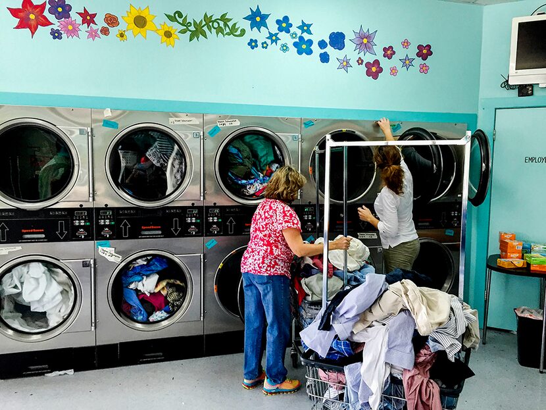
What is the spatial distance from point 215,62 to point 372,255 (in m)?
2.10

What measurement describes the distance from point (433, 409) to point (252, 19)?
317 cm

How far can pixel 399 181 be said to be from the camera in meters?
3.03

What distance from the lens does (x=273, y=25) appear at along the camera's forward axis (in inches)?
144

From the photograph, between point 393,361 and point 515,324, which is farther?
point 515,324

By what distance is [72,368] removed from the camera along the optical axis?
307cm

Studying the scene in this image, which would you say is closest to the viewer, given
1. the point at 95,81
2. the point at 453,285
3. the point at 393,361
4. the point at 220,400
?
the point at 393,361

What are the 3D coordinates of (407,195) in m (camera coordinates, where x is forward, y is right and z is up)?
(3.15, 1.00, 0.07)

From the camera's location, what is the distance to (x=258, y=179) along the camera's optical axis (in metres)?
3.48

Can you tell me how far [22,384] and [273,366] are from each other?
174cm

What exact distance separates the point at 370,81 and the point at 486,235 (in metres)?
1.83

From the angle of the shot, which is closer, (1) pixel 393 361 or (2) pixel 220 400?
(1) pixel 393 361

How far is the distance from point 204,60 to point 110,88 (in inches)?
30.9

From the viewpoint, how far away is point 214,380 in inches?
120

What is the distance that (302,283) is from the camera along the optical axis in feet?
8.46

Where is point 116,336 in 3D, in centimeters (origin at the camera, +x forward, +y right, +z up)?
(314, -115, -97)

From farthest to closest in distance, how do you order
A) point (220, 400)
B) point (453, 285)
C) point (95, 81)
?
1. point (453, 285)
2. point (95, 81)
3. point (220, 400)

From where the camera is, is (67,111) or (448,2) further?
(448,2)

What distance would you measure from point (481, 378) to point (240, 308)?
185 cm

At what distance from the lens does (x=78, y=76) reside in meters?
3.27

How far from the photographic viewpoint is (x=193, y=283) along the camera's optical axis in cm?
327

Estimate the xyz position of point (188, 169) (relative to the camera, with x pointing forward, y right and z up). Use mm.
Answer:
(3227, -640, 269)

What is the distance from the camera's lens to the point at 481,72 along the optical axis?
416 cm
